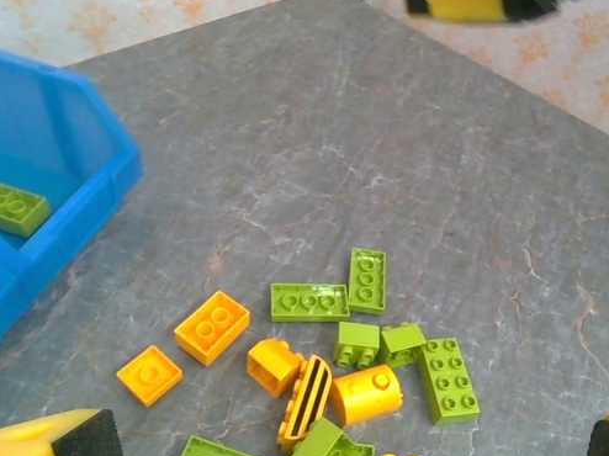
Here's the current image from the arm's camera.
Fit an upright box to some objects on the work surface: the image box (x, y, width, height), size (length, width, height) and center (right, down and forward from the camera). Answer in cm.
- yellow toy brick: [277, 355, 56, 99]; [7.0, 2.4, 3.3]; [0.1, 12.7, 33.6] cm
- yellow toy brick: [247, 339, 56, 58]; [3.4, 3.0, 3.2]; [-2.0, 10.1, 35.7] cm
- yellow toy brick: [174, 291, 76, 76]; [5.3, 3.9, 2.3]; [-7.0, 8.0, 37.6] cm

